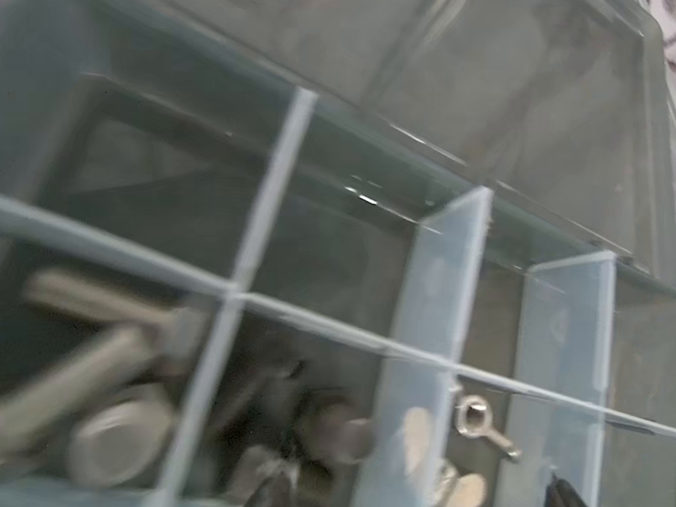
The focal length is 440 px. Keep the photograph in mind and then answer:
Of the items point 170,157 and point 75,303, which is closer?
point 75,303

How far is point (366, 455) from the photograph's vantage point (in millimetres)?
143

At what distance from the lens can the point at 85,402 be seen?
0.460 ft

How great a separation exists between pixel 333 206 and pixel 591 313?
0.120 metres

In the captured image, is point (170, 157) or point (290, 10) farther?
point (290, 10)

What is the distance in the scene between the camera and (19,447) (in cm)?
13.6

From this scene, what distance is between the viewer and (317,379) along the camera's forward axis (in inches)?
7.08

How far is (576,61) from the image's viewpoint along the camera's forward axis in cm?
26.4

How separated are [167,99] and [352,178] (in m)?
0.075

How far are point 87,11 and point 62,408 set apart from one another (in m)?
0.109

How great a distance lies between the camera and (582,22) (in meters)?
0.272

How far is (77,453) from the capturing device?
0.384ft

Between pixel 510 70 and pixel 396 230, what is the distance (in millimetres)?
126

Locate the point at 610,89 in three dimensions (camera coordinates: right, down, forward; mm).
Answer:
(187, -106, 271)

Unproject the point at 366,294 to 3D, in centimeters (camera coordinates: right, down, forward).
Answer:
(1.4, 1.7, 19.3)

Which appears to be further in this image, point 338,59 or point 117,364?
point 338,59

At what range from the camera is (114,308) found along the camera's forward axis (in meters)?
0.150

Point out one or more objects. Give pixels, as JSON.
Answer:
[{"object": "pale divider", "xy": [428, 342]}]
